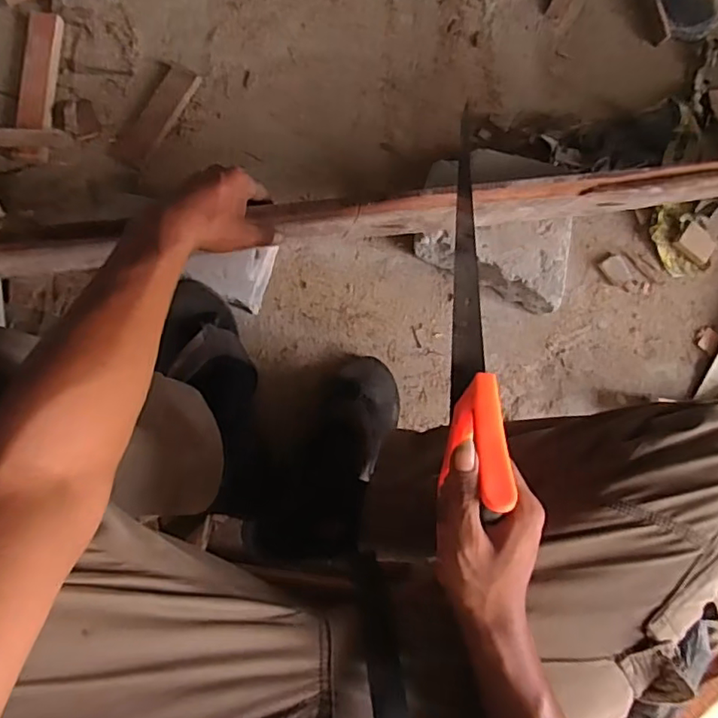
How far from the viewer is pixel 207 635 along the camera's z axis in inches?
15.44

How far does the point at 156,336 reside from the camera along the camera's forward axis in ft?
1.371

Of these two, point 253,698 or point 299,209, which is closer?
point 253,698

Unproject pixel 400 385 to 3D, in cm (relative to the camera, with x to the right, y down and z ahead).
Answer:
(5.7, 3.4, 76.2)

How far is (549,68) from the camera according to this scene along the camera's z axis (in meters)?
0.796

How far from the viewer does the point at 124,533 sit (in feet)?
1.352

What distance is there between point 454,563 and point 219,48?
72.5 cm

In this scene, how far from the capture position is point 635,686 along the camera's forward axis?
44.9 centimetres

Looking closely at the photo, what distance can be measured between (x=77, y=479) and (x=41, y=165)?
1.855ft

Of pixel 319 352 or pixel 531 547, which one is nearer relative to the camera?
pixel 531 547

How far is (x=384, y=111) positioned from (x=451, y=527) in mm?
604

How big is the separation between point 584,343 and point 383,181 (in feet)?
1.211

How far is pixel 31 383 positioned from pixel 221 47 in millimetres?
614

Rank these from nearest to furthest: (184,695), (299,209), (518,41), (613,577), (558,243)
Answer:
(184,695) < (613,577) < (299,209) < (558,243) < (518,41)

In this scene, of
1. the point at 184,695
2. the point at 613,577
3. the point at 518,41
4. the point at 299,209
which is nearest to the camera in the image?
the point at 184,695

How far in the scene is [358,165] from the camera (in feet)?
2.534

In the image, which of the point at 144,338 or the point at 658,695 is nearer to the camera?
the point at 144,338

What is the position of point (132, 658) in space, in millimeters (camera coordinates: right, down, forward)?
(-137, 180, 370)

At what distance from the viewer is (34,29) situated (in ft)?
2.405

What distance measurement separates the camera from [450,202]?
57.7 centimetres

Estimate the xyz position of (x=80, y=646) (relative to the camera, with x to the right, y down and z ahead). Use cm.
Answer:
(-16.0, 16.5, 35.4)

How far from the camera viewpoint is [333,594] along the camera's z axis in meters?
0.466

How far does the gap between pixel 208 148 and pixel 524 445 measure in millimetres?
555
